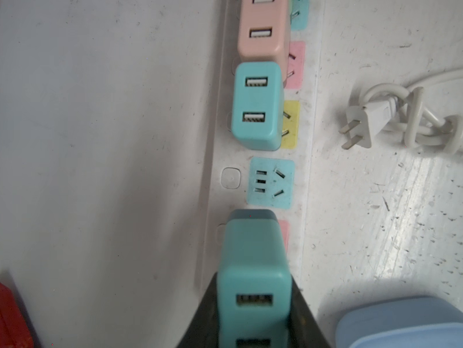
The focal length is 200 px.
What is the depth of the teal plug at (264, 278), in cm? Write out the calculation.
Real span ≈ 2.5 cm
Opposite edges: (216, 278), (291, 278)
Apparent span = 291 - 216 = 75 px
Distance = focal length × real span / apparent span = 200 × 2.5 / 75 = 6.7 cm
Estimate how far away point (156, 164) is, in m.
0.20
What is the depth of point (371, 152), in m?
0.16
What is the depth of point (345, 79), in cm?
16.8
